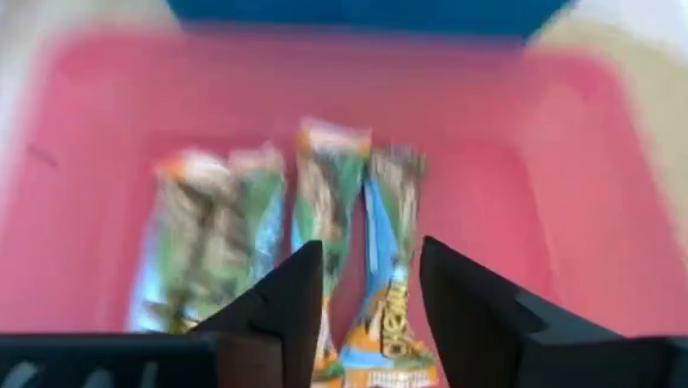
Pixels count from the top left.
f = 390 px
### Depth of point (271, 281) from the viewer?
7.8 centimeters.

### What is the Euclidean distance between point (198, 213) and point (403, 14)?
15.5 centimeters.

### How far from point (508, 287) is point (596, 29)?
28.5 centimeters.

### How far off is point (219, 56) from whoever took this picture?
17.7 centimeters.

